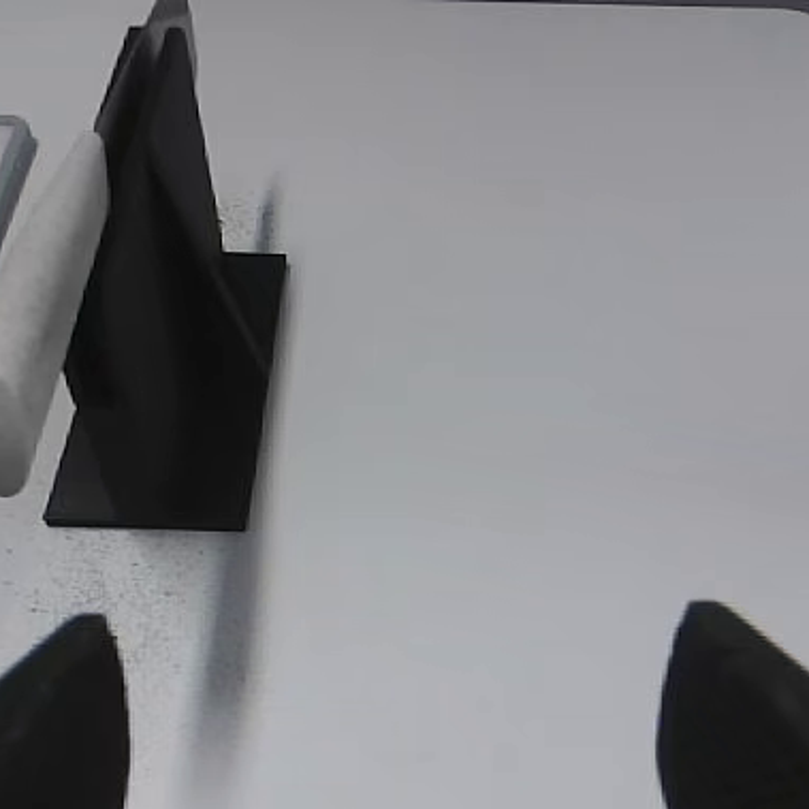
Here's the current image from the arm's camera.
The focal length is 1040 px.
Test item: indicate whether the speckled off-white handle at [20, 336] is located left or right of the gripper.
A. right
B. left
B
Distance of the speckled off-white handle at [20, 336] from the lens?
A. 26 centimeters
B. 45 centimeters
C. 15 centimeters
A
